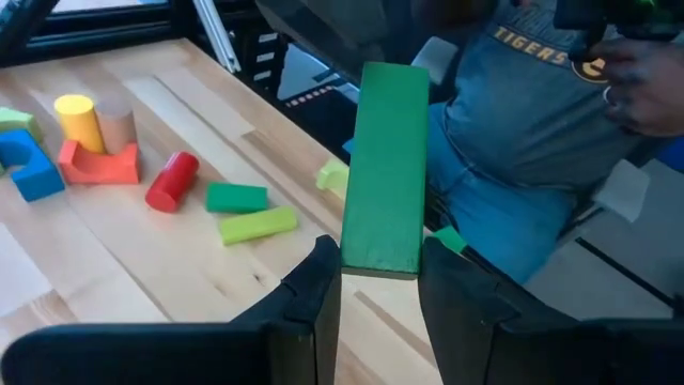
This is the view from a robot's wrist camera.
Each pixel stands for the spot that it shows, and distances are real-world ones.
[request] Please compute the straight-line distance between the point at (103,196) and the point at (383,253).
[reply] About 33.5 cm apart.
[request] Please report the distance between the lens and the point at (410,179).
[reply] Its depth is about 10.7 cm.
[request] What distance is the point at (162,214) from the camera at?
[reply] It's about 33.6 cm away.
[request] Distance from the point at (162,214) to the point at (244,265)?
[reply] Just about 9.6 cm.
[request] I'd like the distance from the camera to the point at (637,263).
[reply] Maybe 187.8 cm.
